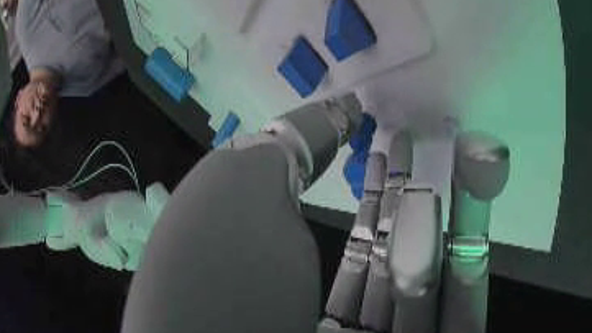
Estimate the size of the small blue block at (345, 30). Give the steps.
Real span ~ 1.9 cm
Opposite edges: (330, 8), (359, 51)
Span in pixels = sqrt((359 - 330)**2 + (51 - 8)**2) = 52 px
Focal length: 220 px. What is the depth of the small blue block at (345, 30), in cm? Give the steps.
Distance = focal length * real span / span in pixels = 220 * 1.9 / 52 = 8.0 cm
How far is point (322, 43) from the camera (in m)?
0.104
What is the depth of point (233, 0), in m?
0.106
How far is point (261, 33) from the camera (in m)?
0.126
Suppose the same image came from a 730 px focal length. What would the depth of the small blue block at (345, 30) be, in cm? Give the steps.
Distance = focal length * real span / span in pixels = 730 * 1.9 / 52 = 26.7 cm
